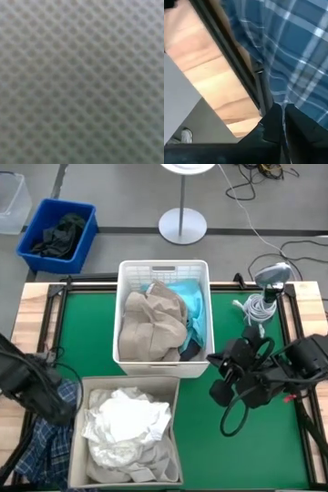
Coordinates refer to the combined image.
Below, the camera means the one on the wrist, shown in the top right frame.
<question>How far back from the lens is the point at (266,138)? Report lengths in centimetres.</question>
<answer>6.0</answer>
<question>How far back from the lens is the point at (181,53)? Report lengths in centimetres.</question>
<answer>29.1</answer>
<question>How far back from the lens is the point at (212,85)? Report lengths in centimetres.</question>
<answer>30.7</answer>
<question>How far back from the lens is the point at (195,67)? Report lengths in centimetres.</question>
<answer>30.1</answer>
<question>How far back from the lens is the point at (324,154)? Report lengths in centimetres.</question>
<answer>4.5</answer>
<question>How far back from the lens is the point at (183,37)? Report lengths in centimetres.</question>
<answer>27.2</answer>
